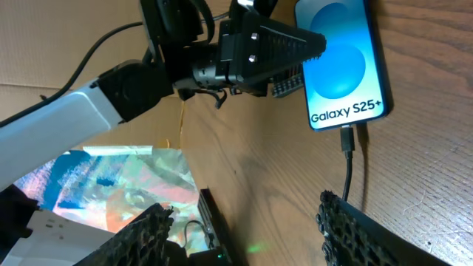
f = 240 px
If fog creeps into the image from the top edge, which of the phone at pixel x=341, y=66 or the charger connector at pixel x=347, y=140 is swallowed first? the phone
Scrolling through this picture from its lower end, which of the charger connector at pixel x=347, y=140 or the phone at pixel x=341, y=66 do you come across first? the charger connector
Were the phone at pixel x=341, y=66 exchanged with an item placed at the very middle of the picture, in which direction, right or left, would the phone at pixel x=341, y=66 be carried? left
